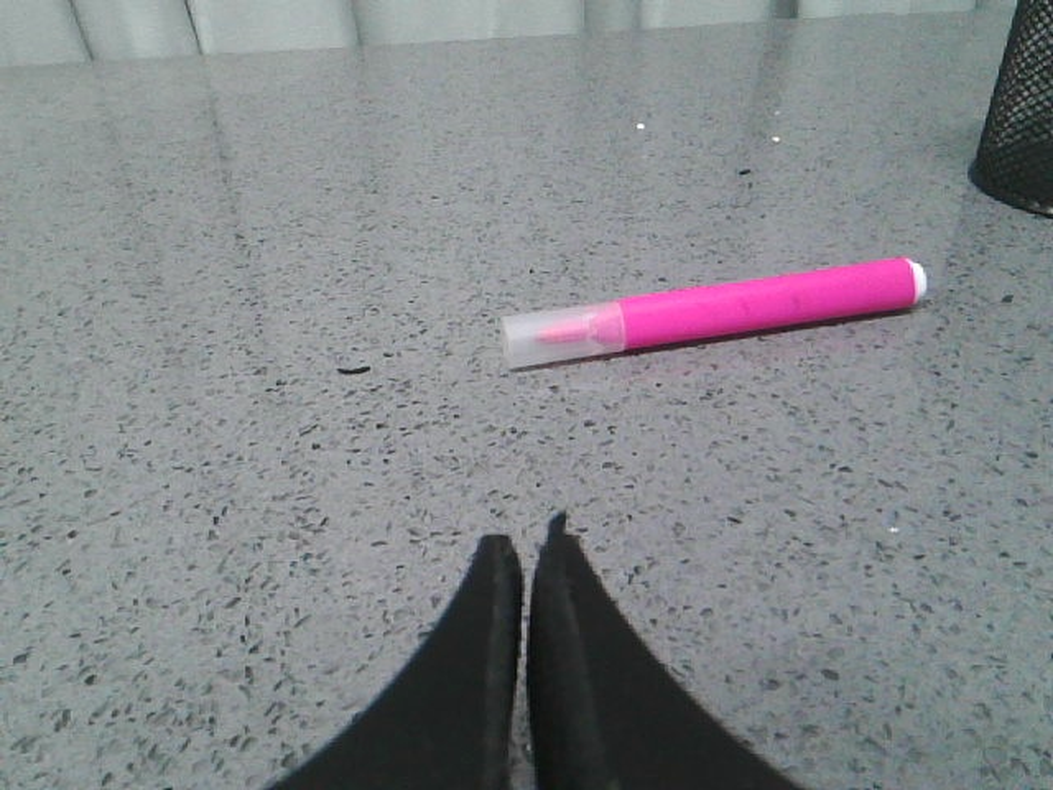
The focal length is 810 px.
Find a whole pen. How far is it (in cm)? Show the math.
Location: (723, 310)
Opposite edges: (503, 344), (926, 279)
Size in the image = sqrt((926 - 503)**2 + (344 - 279)**2) = 428 px
Actual size ~ 12.9 cm
Depth = focal length * actual size / size in the image = 810 * 12.9 / 428 = 24.4 cm
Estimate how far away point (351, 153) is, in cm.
39.3
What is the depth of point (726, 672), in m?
0.15
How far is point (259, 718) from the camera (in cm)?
14.9
